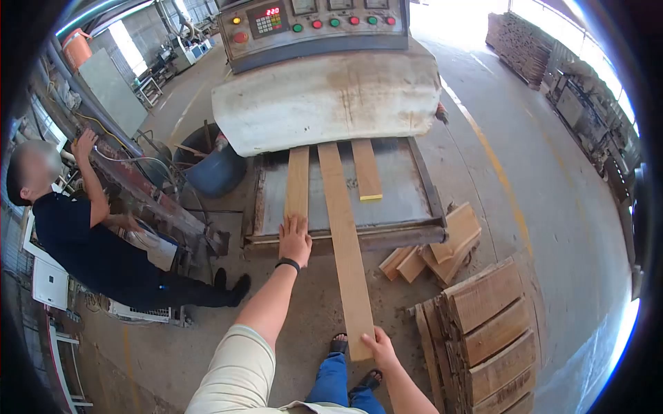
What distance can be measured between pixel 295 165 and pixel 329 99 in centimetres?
29.5

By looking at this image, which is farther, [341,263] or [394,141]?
[394,141]

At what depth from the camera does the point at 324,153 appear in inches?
30.83

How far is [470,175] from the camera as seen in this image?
1.63 metres

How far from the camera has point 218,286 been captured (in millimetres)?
1427

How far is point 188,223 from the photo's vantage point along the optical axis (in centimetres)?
125.4

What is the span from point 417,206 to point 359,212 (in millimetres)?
200

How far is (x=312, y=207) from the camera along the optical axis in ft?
2.41

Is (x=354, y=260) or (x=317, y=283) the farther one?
(x=317, y=283)

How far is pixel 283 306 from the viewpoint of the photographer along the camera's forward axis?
0.47 m

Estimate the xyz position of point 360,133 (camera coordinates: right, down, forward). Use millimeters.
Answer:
(123, -301, 707)

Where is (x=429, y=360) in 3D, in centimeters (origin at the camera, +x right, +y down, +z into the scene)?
(65.2, 89.1, 98.8)

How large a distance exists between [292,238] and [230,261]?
122.9cm

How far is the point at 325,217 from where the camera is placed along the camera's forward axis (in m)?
0.70

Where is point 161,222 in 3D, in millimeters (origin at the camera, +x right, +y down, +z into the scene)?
(-1695, 48, 1730)

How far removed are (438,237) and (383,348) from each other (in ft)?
1.29

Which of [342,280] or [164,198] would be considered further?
[164,198]

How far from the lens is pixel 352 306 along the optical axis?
549 millimetres

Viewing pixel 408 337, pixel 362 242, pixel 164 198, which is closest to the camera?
pixel 362 242

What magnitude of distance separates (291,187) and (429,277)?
51.02 inches

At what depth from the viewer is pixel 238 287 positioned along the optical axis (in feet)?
4.62

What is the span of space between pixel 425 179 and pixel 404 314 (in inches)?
38.47

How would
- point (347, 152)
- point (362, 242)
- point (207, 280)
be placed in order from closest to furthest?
point (362, 242)
point (347, 152)
point (207, 280)
